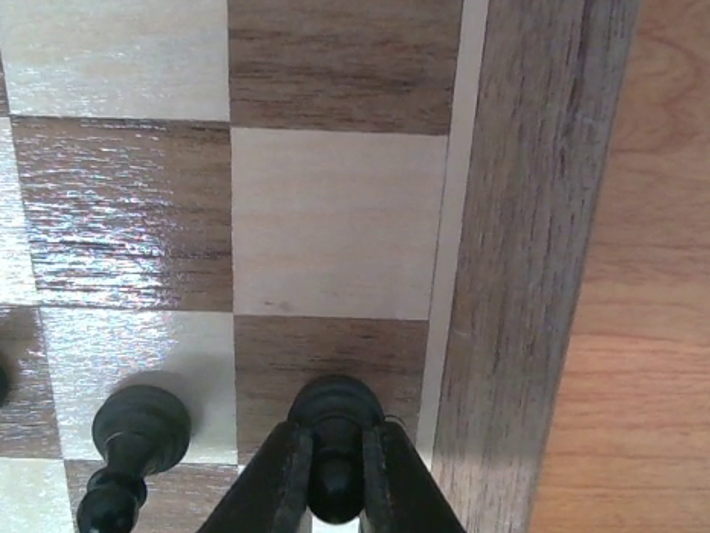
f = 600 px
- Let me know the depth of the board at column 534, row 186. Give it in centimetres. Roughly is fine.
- 9 cm
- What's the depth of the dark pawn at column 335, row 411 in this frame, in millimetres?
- 94 mm
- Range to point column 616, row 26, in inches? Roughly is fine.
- 3 in
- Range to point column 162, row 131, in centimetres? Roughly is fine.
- 8 cm
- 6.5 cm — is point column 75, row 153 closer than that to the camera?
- no
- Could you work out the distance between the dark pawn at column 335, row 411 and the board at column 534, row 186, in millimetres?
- 46 mm
